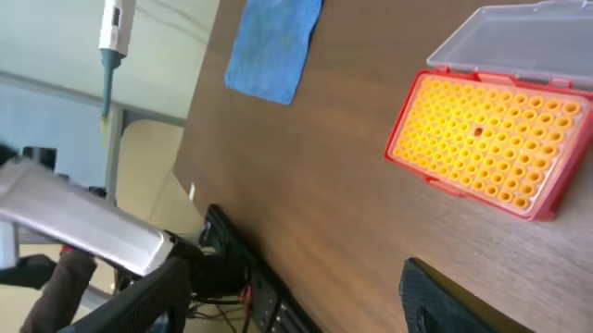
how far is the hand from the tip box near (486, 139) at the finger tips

about 19.0 cm

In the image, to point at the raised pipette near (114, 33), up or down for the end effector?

up

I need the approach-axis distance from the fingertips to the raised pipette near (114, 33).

about 34.0 cm

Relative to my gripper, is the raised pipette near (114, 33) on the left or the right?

left

